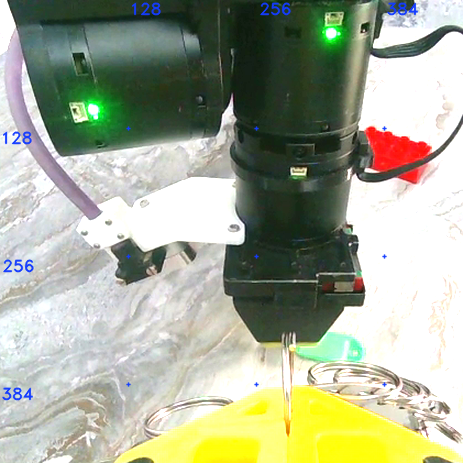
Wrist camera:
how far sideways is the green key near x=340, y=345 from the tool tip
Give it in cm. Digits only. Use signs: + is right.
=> 3.7
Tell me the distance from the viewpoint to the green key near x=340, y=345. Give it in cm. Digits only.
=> 28.2
